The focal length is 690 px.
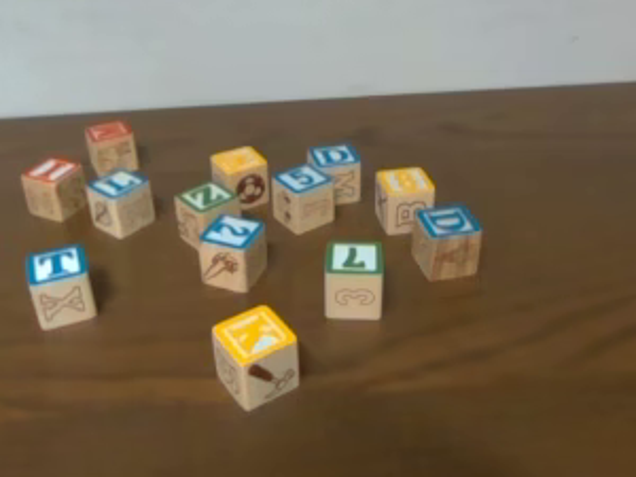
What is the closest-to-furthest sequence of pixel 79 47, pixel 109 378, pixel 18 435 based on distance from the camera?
pixel 18 435, pixel 109 378, pixel 79 47

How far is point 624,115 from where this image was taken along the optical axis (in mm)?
578

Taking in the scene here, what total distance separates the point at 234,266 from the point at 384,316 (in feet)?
0.283

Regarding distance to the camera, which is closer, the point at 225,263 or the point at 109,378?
the point at 109,378

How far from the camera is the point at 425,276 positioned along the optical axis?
0.400 metres

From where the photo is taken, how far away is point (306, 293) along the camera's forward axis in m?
0.387

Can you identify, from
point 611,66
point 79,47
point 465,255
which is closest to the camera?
point 465,255

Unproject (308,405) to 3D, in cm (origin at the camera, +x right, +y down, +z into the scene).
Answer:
(-0.5, 7.7, 32.0)

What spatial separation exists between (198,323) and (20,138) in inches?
11.69

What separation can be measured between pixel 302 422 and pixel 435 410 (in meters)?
0.061

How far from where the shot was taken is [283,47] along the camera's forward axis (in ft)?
1.946

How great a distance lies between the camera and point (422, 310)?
0.375 m

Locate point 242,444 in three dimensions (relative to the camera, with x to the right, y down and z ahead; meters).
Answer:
(-0.033, 0.089, 0.303)

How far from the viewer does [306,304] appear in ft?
1.243

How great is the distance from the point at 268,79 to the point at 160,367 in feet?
1.108

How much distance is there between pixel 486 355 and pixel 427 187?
4.51 inches

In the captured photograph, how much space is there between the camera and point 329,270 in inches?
14.02

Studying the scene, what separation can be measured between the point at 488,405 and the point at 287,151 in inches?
10.85

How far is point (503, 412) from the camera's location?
0.316m

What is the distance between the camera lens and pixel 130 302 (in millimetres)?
383

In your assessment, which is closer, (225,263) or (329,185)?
(225,263)

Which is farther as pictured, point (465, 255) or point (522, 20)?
point (522, 20)

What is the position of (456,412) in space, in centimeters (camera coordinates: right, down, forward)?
(6.2, 7.8, 31.7)
